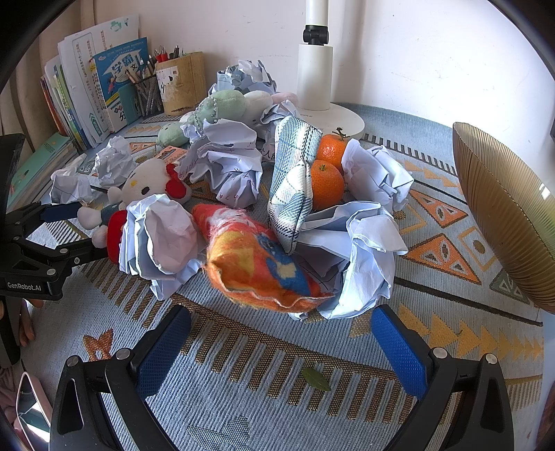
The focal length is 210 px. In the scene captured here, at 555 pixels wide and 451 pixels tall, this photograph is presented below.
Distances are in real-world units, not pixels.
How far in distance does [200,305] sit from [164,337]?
39 mm

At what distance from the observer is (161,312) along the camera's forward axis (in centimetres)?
11.3

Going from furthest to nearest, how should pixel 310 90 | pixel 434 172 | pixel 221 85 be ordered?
pixel 310 90 > pixel 434 172 > pixel 221 85

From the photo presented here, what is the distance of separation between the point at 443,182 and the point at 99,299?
0.36 metres

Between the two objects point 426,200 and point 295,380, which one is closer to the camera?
point 295,380

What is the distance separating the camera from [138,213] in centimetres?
8.8

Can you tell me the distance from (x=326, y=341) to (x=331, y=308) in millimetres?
20

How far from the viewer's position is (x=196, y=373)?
9.3 cm

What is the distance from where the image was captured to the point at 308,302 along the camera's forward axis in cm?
7.8

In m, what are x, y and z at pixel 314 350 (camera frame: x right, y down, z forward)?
(0.018, 0.055, 0.102)

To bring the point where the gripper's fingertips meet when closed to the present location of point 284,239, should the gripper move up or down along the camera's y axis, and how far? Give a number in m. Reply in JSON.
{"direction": "up", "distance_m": 0.039}

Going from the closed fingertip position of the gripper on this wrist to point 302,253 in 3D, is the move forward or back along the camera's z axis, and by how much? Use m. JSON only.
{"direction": "back", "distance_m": 0.033}

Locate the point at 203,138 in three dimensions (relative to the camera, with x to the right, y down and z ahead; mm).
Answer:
(-56, -78, 135)

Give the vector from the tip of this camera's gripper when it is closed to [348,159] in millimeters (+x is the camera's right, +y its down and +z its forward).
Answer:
(50, -100, 14)

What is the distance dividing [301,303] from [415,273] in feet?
0.33

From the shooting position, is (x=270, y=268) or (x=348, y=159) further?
(x=348, y=159)

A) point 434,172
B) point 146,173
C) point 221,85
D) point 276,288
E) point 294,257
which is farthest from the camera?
point 434,172

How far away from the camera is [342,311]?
0.297ft

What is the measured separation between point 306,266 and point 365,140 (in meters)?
0.23

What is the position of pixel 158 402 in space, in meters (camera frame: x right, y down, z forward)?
(-0.066, 0.086, 0.080)

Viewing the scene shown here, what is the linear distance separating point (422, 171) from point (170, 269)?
0.872 feet

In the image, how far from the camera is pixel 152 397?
8.1 centimetres

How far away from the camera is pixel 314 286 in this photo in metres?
0.09

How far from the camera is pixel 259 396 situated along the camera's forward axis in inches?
3.43

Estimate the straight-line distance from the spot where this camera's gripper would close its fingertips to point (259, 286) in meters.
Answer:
0.07

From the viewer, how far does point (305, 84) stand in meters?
0.23

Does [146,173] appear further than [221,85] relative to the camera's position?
No
